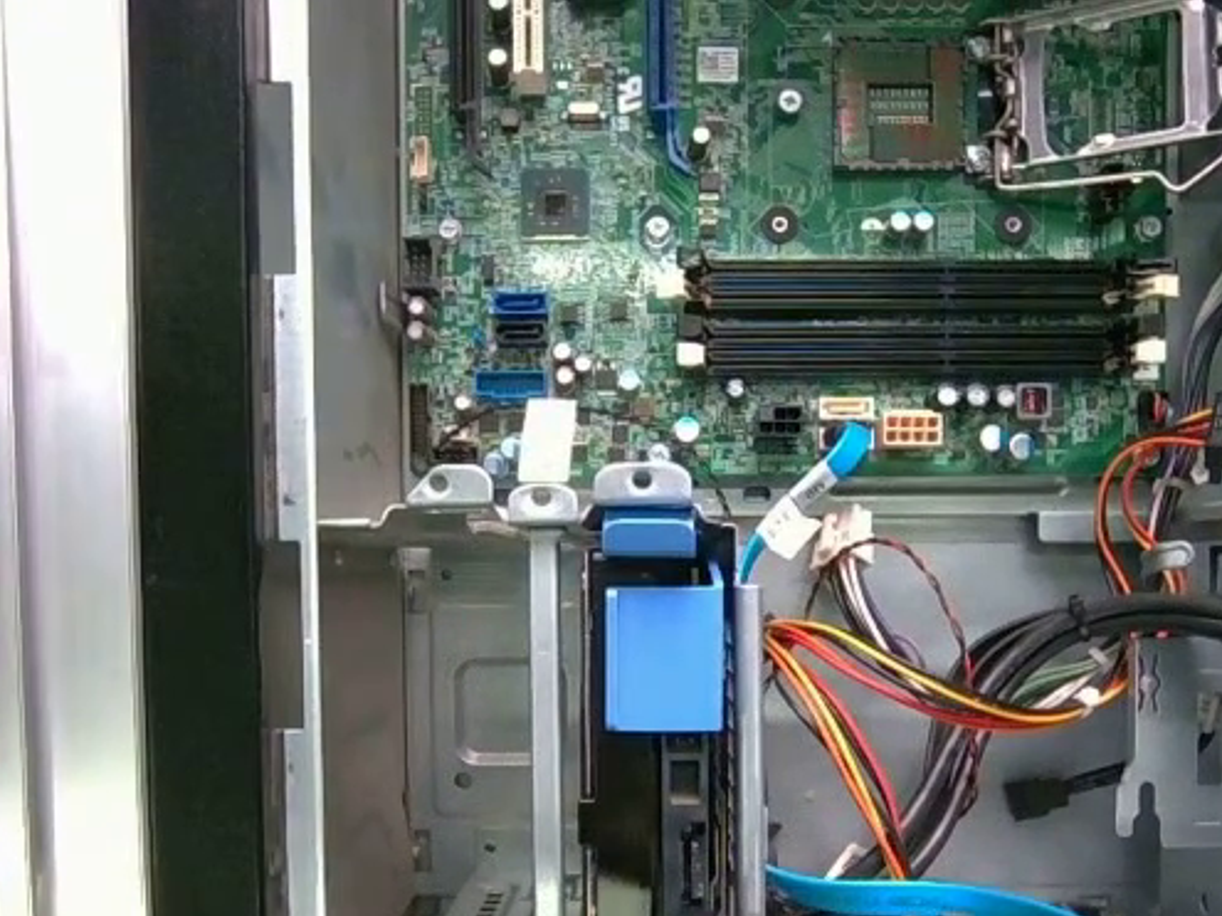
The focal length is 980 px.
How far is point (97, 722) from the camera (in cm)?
33.4
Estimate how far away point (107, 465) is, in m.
0.33
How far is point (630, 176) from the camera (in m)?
0.31
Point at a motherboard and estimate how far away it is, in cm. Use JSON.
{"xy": [712, 220], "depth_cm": 30.9}
